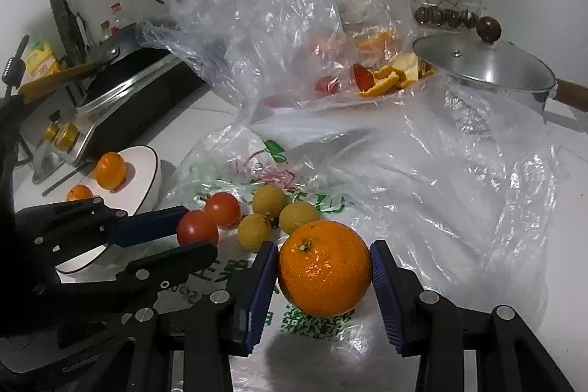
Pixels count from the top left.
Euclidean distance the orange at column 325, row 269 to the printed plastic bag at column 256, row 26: 27 centimeters
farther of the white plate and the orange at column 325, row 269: The white plate
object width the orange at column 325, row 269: 4 centimeters
